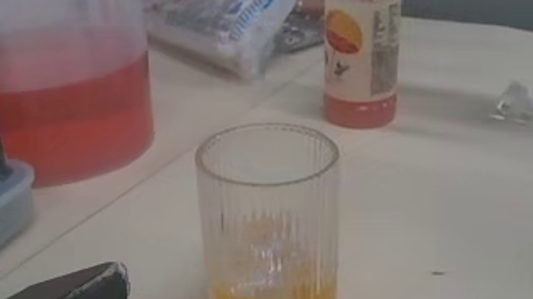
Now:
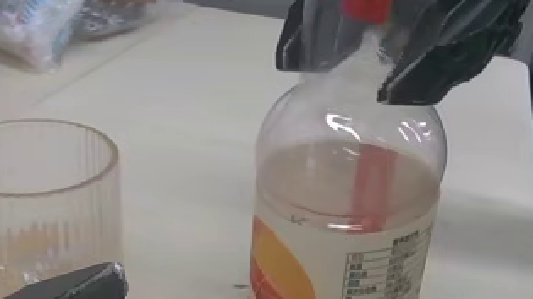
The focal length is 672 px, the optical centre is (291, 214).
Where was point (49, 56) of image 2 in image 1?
[256, 68]
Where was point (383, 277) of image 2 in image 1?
out of view
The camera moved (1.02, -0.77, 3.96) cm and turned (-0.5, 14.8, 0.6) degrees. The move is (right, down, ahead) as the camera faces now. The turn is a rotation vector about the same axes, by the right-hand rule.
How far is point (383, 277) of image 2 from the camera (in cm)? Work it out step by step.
Match in image 1: out of view, so can't triangulate
Depth by eye ≈ 21.6 cm
